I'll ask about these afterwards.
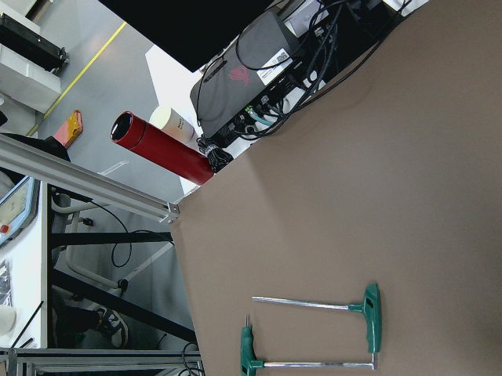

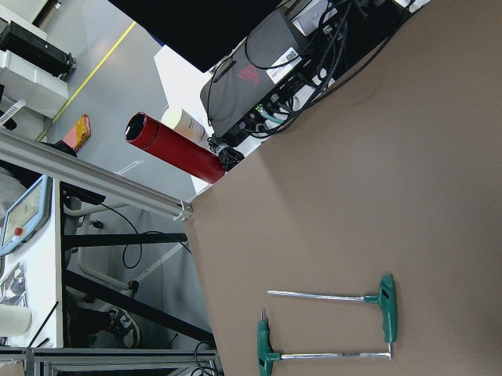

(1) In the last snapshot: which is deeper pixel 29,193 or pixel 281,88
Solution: Pixel 29,193 is the farther one.
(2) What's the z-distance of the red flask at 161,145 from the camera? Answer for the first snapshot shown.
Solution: It's 694mm away.
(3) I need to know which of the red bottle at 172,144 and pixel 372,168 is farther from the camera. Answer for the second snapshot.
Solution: That would be the red bottle at 172,144.
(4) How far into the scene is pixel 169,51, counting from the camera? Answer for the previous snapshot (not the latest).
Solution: The depth is 645mm.
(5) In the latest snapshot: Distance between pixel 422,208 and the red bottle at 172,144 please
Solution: Best guess: 459mm.
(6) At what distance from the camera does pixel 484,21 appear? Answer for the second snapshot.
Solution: 500mm, roughly.
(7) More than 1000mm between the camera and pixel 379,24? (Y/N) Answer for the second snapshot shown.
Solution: N
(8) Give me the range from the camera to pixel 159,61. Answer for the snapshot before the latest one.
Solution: 1090mm.
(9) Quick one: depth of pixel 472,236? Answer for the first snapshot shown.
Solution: Pixel 472,236 sits about 414mm away.
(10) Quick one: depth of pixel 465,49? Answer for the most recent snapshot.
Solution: Around 504mm.
